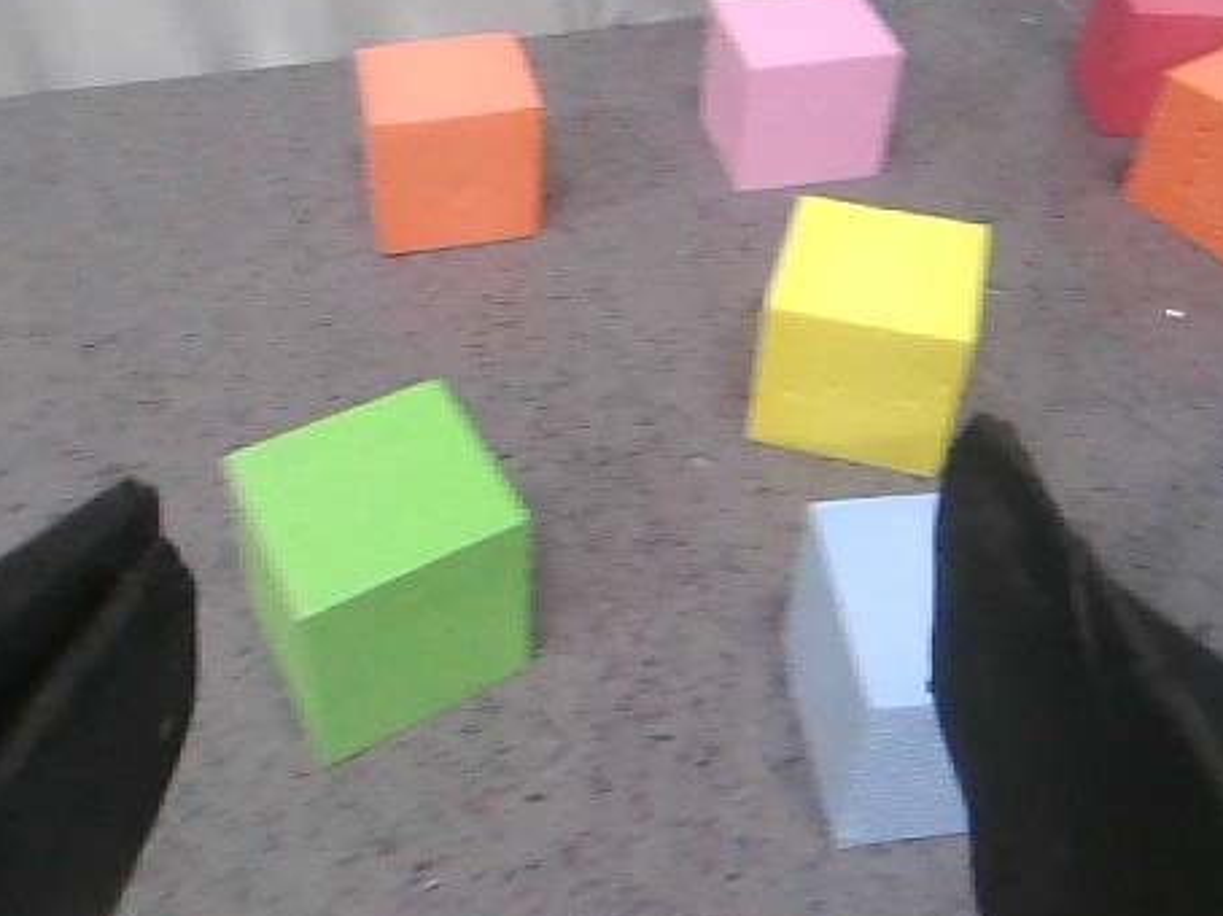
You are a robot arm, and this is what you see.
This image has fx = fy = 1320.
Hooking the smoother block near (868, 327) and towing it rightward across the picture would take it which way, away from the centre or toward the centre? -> away from the centre
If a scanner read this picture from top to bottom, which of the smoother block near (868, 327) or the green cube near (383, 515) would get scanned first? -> the smoother block
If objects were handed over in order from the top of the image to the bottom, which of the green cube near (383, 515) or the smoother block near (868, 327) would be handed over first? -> the smoother block
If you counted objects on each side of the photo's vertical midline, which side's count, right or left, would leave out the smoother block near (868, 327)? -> left
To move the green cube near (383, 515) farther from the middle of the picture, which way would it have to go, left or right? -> left
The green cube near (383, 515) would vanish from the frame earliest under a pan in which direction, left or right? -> right
